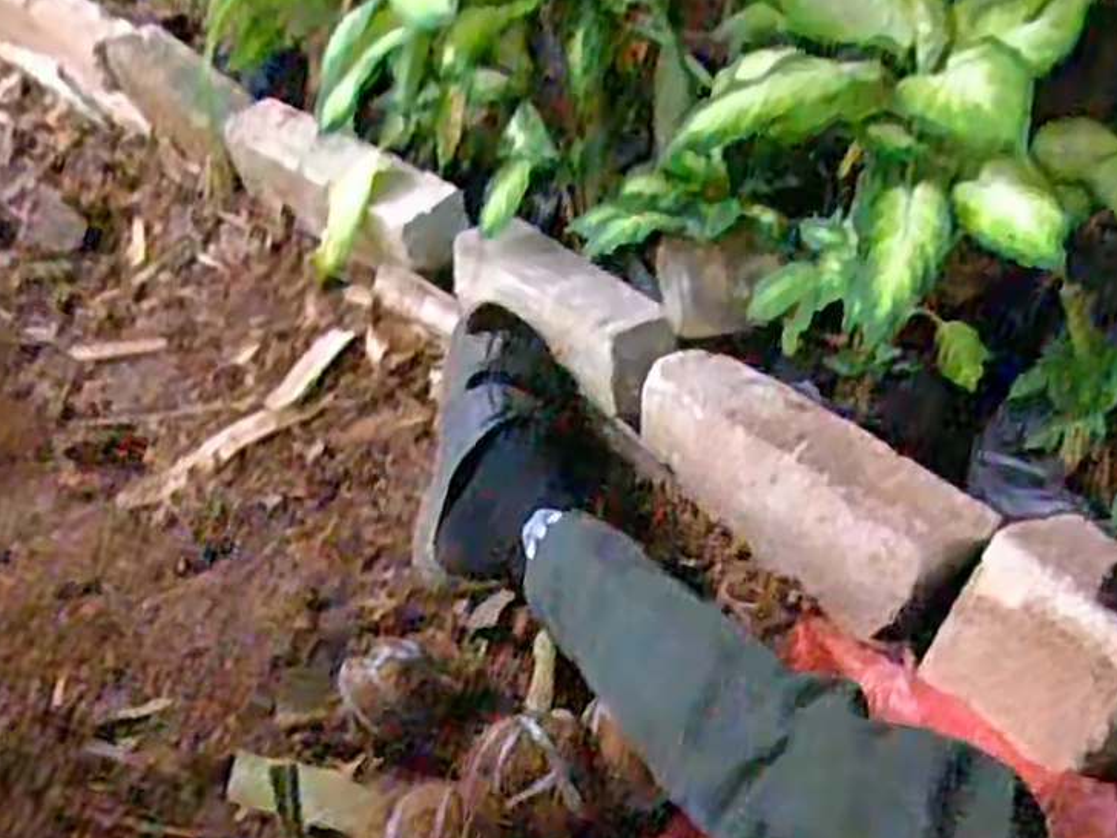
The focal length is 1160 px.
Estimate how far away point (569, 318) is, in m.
1.054
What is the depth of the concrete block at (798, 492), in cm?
94.6
